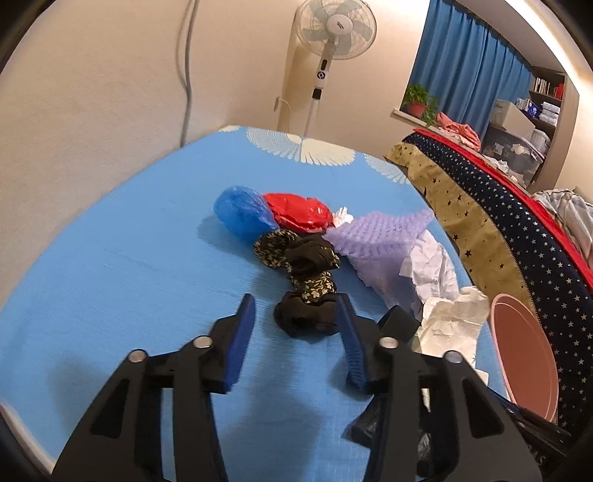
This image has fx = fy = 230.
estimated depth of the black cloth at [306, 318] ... 13.5 cm
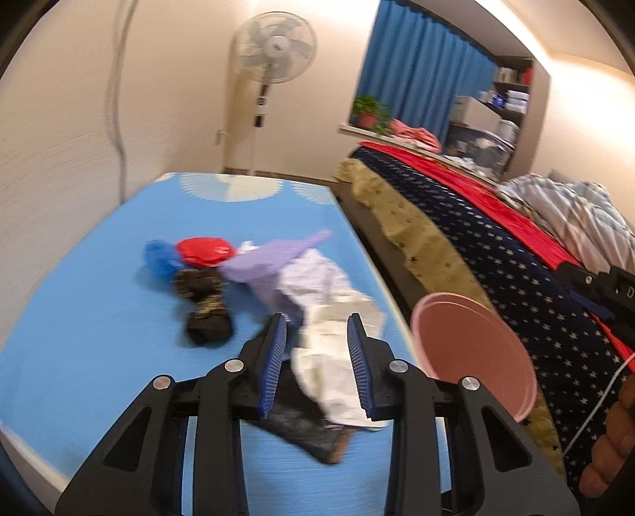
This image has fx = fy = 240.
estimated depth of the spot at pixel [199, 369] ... 17.8 cm
